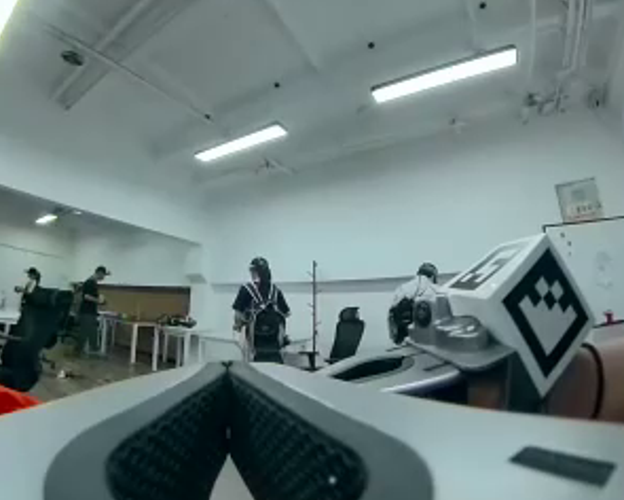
**please estimate depth for the spot at (77, 56)
Tell me briefly.**
1.67 m or so.

**please estimate depth for the spot at (278, 206)
Tell me briefly.**
4.60 m or so.

**please estimate depth for the spot at (409, 34)
Tell me briefly.**
2.64 m or so.

